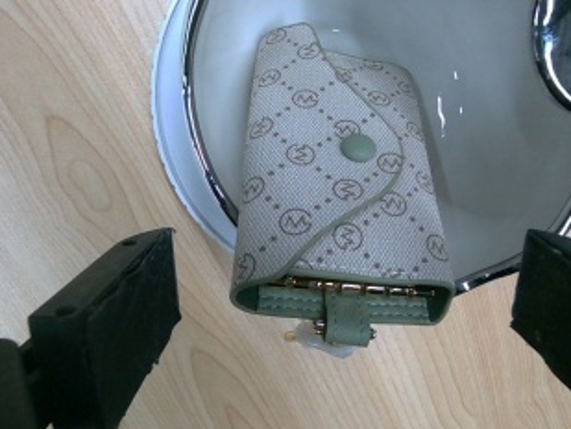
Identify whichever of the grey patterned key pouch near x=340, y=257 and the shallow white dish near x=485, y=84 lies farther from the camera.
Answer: shallow white dish
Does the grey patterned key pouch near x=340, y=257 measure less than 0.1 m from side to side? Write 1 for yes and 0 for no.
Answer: 1
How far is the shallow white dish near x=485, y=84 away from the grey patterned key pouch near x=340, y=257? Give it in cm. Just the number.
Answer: 8.7
